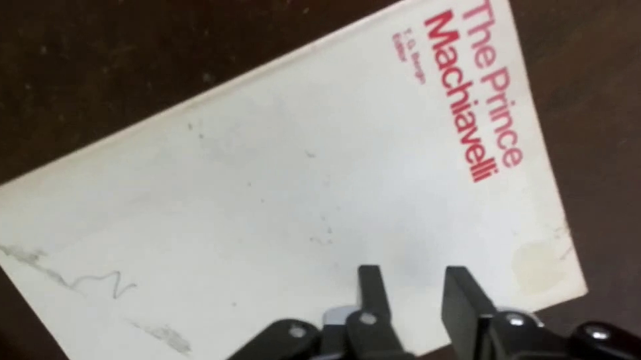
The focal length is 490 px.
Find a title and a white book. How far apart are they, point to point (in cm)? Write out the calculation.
Title: pixel (459, 80), depth ≈ 16.7 cm
White book: pixel (195, 232), depth ≈ 17.6 cm
Offset across the image ≈ 10.7 cm
Depth offset = 17.6 - 16.7 = 0.9 cm
Total distance = √(offset across the image² + depth offset²) = √(10.7² + 0.9²) = 10.7 cm
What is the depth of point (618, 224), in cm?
19.3
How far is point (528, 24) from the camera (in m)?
0.163
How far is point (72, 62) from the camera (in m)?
0.153
